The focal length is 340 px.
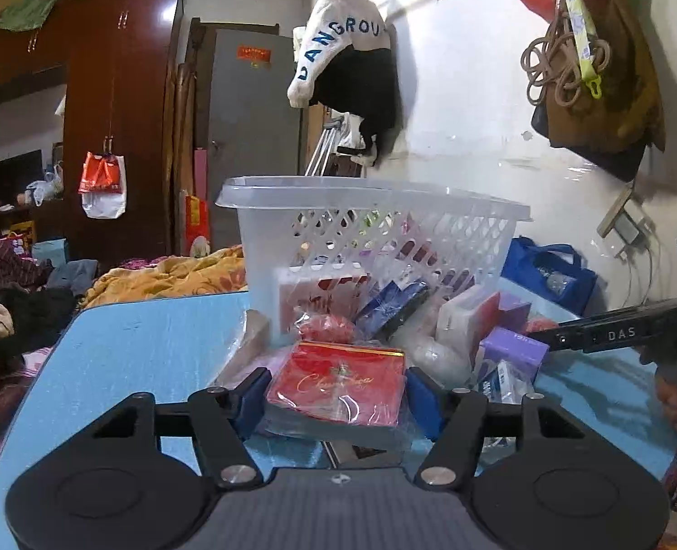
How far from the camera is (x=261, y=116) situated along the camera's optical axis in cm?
240.2

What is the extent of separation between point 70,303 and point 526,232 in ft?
4.620

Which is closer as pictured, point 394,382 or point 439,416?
point 439,416

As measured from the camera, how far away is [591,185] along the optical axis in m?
0.606

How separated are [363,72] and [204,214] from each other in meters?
1.635

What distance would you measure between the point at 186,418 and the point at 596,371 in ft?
1.015

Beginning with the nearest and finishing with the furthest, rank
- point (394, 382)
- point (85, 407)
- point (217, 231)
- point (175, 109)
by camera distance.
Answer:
point (394, 382)
point (85, 407)
point (175, 109)
point (217, 231)

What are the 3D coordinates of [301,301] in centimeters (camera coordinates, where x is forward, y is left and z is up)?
(25.5, 2.8, -2.0)

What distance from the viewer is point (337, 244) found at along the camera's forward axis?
24.8 cm

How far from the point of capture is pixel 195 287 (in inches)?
37.26

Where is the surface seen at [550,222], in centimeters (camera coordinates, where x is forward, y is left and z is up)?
(73.3, -53.8, 14.2)

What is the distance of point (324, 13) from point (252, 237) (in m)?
1.286

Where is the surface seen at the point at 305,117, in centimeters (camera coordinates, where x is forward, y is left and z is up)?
(253.6, 26.7, 128.6)

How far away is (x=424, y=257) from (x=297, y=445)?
172mm

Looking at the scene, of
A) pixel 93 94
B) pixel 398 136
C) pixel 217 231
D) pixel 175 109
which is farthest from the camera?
pixel 217 231

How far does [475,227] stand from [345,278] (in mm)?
122

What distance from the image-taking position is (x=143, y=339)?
258mm

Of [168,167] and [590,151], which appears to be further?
[168,167]

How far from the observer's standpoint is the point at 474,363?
0.218m

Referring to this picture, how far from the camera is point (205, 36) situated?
2090 millimetres

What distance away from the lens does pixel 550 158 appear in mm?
706

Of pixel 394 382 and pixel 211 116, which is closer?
pixel 394 382

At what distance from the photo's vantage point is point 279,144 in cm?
254.0
